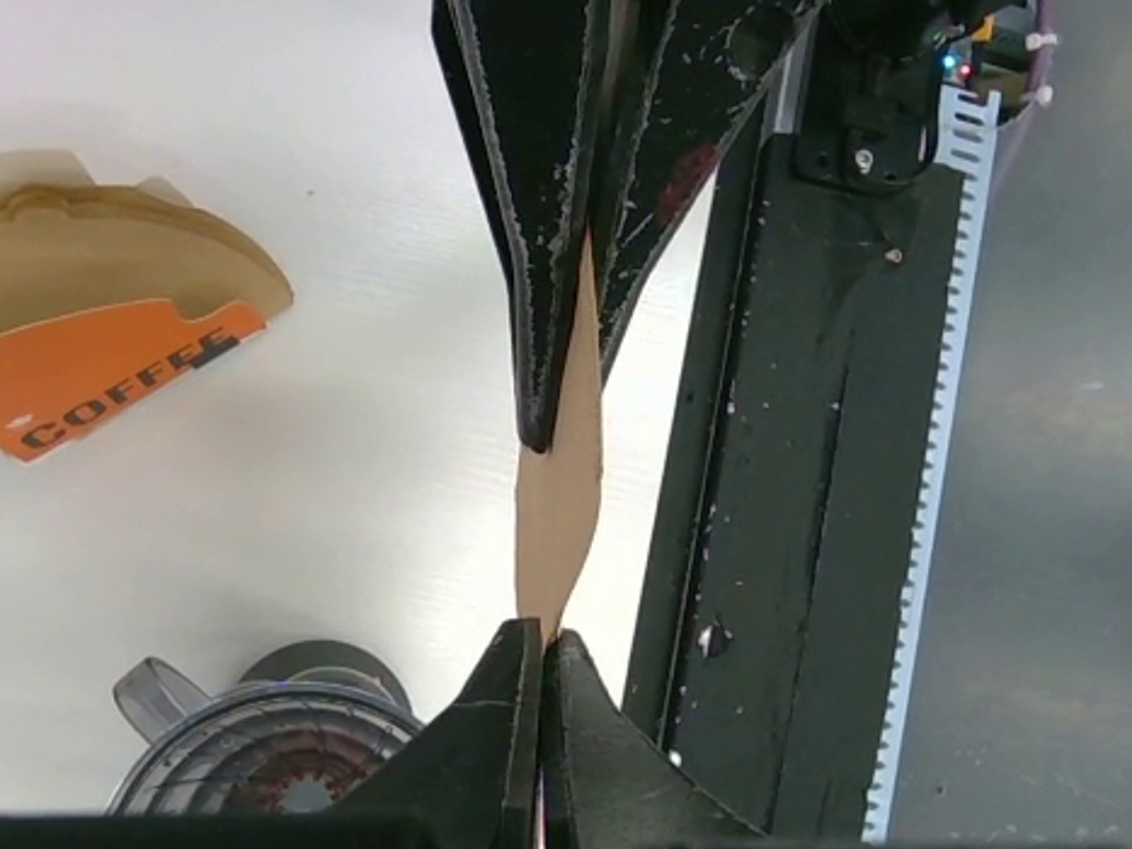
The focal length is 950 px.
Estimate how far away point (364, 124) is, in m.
0.464
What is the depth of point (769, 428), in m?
0.500
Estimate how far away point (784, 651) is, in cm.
49.9
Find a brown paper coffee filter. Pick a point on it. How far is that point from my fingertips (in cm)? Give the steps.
Where the fingertips would meet: at (539, 655), depth ≈ 14.9 cm
Brown paper coffee filter: at (32, 253), depth ≈ 35.3 cm
Forward = object depth − fingertip depth = 35.3 − 14.9 = 20.4 cm
Right of the fingertips ≈ -18.9 cm
Down from the fingertips ≈ -12.4 cm
Straight-line distance = √(forward² + right² + down²) = √(20.4² + (-18.9)² + (-12.4)²) = 30.4 cm
